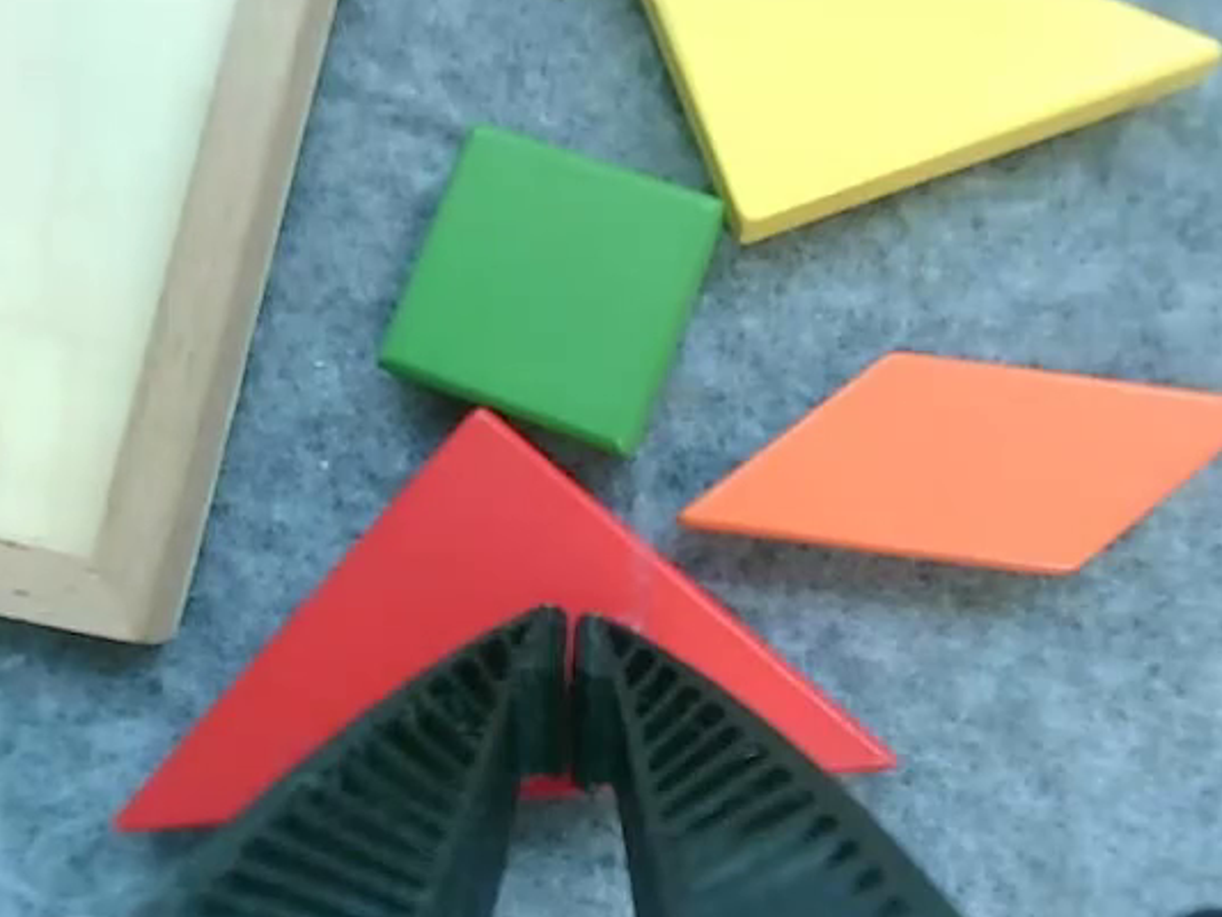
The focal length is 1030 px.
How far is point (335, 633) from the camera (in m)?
0.128
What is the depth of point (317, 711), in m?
0.126
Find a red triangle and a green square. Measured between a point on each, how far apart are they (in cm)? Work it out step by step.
Red triangle: pixel (384, 661), depth ≈ 12.7 cm
Green square: pixel (553, 287), depth ≈ 13.3 cm
Gap across the image ≈ 5.1 cm
Depth gap = 13.3 - 12.7 = 0.6 cm
Distance = sqrt(gap across the image^2 + depth gap^2) = sqrt(5.1^2 + 0.6^2) = 5.1 cm
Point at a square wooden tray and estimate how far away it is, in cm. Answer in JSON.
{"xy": [216, 349], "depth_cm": 13.2}
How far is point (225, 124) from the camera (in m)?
0.137
